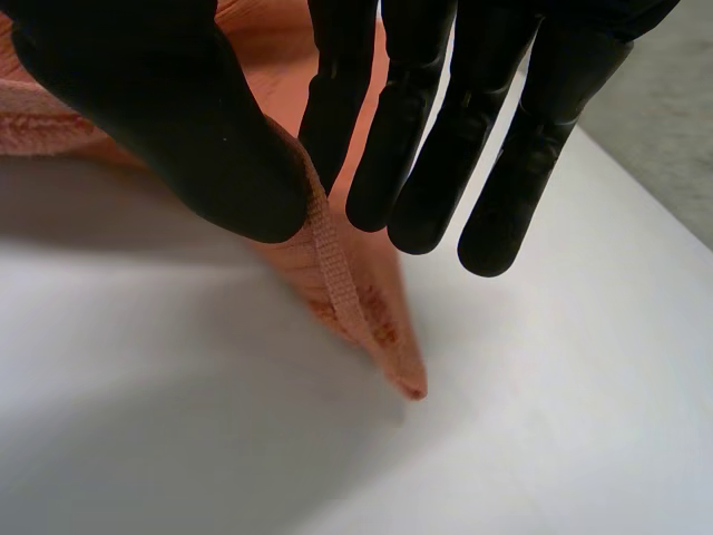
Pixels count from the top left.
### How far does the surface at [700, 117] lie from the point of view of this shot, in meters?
The camera is 0.526 meters from the surface at [700, 117].

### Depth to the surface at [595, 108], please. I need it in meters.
Looks like 0.611 meters.

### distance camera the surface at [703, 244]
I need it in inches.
20.7 inches from the camera.

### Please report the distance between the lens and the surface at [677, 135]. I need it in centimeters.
54.4 centimeters from the camera.

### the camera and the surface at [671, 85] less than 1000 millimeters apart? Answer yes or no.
yes

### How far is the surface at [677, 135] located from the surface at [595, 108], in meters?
Roughly 0.110 meters in a straight line.

